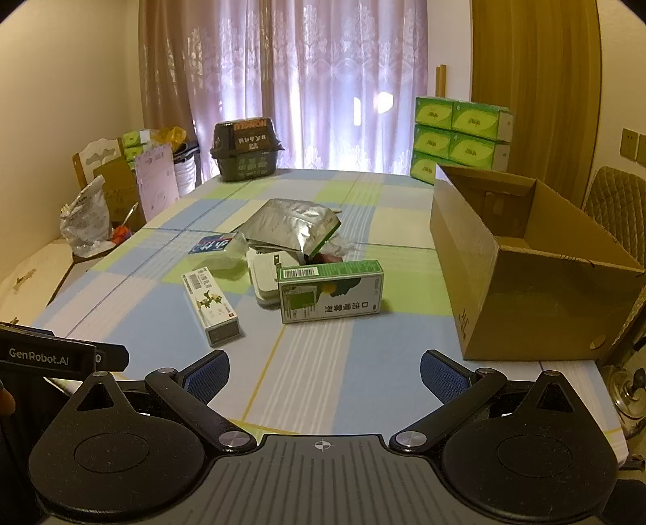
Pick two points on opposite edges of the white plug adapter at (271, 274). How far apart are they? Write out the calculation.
Physical size: about 6.8 cm
Edges: (269, 305), (273, 252)
Apparent size = sqrt((273 - 269)^2 + (305 - 252)^2) = 53 px
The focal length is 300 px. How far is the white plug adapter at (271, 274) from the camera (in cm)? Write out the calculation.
Depth = focal length * physical size / apparent size = 300 * 6.8 / 53 = 38.5 cm
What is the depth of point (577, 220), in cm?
32.5
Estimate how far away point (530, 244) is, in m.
0.49
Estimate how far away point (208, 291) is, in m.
0.35
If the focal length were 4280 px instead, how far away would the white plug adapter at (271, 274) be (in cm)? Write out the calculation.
Depth = focal length * physical size / apparent size = 4280 * 6.8 / 53 = 549.1 cm
